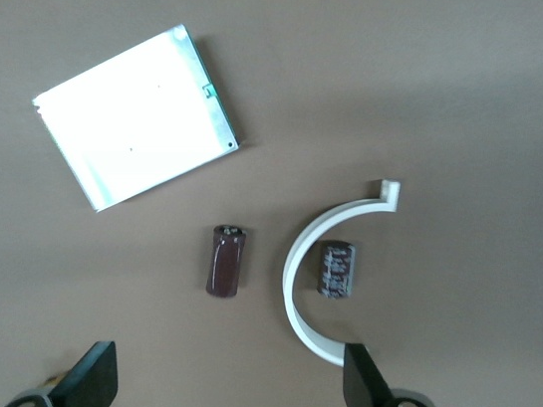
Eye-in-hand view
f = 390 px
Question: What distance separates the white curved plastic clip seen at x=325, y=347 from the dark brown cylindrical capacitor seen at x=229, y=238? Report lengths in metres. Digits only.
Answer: 0.15

